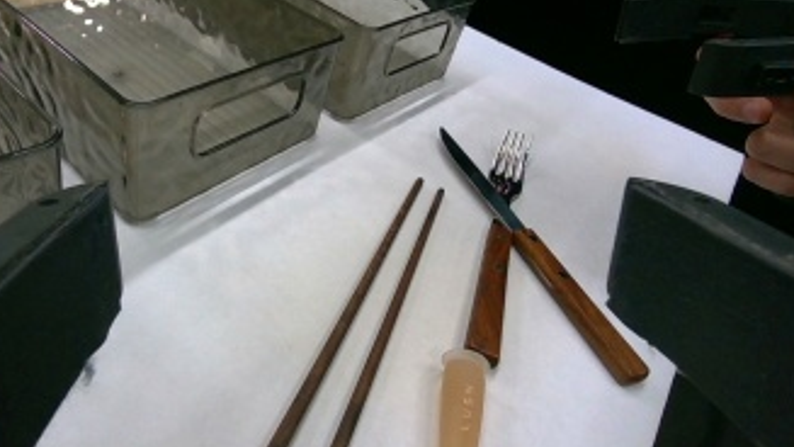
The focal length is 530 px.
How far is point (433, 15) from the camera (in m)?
0.40
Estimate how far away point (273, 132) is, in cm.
32.2
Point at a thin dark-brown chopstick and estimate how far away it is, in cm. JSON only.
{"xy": [307, 392], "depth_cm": 22.2}
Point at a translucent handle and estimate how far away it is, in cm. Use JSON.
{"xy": [464, 382], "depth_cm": 22.3}
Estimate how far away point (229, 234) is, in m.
0.28
